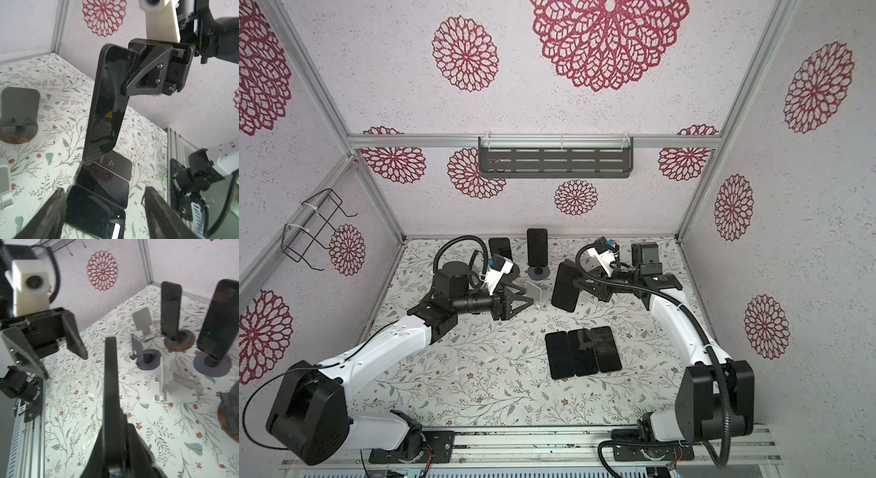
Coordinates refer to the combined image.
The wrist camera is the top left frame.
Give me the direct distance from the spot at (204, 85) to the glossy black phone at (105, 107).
24 inches.
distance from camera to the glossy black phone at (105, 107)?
7 inches.
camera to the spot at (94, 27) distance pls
25 inches.
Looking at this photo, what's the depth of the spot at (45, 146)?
13 inches.
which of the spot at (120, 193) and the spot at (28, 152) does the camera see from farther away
The spot at (120, 193).
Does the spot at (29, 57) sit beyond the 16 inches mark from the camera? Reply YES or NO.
YES.
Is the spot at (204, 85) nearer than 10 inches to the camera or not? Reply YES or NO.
NO.
